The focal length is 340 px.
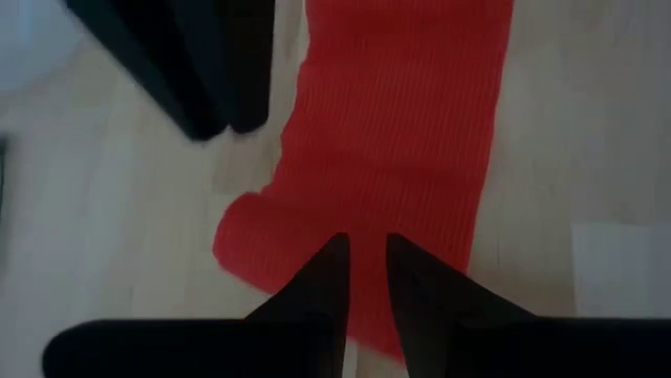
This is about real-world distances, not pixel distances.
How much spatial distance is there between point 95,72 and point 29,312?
0.514 ft

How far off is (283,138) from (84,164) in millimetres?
140

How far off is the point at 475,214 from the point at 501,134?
0.04 m

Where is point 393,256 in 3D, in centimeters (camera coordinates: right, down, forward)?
(1.5, 1.8, 9.3)

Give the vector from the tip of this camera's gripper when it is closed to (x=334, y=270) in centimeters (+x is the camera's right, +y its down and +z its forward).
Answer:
(-1.1, -0.1, -3.0)

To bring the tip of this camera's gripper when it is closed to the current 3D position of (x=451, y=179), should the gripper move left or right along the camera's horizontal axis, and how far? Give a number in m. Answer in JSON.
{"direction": "right", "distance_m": 0.037}

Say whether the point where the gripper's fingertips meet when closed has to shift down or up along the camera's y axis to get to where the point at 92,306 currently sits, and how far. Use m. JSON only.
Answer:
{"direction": "down", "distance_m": 0.045}

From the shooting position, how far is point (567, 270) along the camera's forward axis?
0.431 ft

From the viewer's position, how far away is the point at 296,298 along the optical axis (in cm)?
6.5

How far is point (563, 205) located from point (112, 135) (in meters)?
0.25

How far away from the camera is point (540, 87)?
149mm

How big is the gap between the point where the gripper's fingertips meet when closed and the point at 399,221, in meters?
0.04

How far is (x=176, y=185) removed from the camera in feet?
0.63

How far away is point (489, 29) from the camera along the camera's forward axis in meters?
0.16

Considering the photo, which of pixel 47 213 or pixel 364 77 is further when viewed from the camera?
pixel 47 213

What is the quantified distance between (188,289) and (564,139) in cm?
19.1

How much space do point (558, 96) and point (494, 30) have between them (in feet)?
0.14

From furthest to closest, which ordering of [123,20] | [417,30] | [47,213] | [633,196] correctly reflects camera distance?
[47,213] → [417,30] → [633,196] → [123,20]

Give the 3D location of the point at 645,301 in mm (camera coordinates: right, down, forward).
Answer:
(112, 40, 123)

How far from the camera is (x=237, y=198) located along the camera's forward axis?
0.17 meters

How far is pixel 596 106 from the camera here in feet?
0.46

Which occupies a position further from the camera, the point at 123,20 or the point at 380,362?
the point at 380,362

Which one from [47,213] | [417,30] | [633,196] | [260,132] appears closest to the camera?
[633,196]

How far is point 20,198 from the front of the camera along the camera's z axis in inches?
8.78

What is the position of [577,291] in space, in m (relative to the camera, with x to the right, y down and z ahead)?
(0.092, 0.038, 0.129)

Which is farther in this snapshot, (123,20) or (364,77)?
(364,77)

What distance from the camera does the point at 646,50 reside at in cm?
14.0
